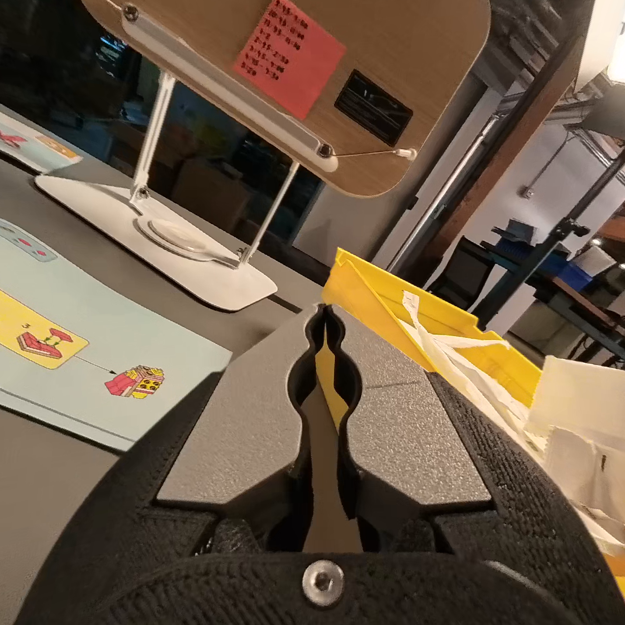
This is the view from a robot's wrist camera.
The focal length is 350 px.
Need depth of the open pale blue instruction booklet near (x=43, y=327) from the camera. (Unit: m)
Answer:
0.199 meters.
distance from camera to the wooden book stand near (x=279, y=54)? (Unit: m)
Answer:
0.348 meters.
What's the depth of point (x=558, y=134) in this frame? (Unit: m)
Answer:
4.399 meters.
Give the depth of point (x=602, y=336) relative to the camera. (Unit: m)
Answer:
2.080 meters.
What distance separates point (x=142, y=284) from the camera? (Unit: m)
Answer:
0.297 meters.
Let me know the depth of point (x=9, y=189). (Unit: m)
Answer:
0.311 meters.
